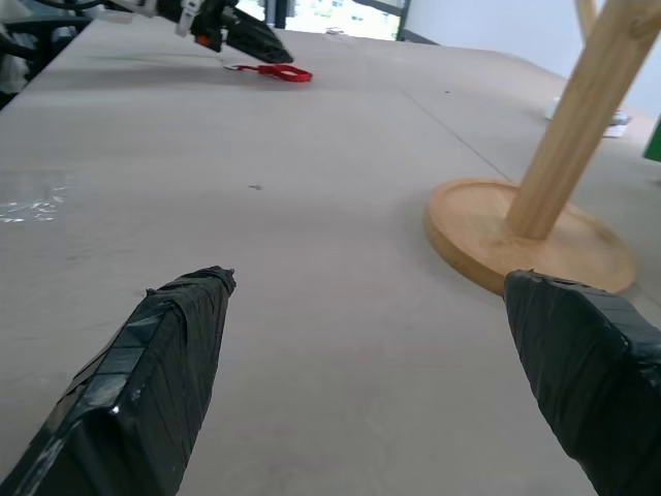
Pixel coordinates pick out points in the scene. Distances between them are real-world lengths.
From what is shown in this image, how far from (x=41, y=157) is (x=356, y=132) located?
0.24 metres

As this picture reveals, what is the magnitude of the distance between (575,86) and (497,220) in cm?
8.7

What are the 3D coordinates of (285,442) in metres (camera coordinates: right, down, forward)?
(-0.013, 0.063, 0.132)

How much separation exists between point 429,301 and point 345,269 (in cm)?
4.6

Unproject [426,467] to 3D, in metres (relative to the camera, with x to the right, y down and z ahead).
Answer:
(0.034, 0.073, 0.134)

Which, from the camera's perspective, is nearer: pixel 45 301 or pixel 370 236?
pixel 45 301

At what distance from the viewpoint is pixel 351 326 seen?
18.2cm

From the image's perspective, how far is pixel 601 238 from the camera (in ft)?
0.84

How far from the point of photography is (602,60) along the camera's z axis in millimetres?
181

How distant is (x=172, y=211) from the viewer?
0.24m

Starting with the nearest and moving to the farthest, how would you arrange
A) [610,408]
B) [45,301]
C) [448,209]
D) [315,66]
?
1. [610,408]
2. [45,301]
3. [448,209]
4. [315,66]

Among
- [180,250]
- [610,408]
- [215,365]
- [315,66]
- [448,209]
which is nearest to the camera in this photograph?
[610,408]

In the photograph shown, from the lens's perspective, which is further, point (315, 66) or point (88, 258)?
point (315, 66)

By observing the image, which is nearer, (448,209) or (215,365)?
(215,365)

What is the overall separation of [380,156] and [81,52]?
1.241ft

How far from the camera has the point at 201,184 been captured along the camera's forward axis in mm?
263

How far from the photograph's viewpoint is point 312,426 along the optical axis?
139 mm

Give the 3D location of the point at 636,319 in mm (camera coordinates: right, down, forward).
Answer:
(52, 12, 67)

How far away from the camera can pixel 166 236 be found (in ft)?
0.72

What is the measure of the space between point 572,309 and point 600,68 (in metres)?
0.16

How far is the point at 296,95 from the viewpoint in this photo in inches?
16.97

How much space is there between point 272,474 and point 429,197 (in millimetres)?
216

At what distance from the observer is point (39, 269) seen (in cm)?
18.9
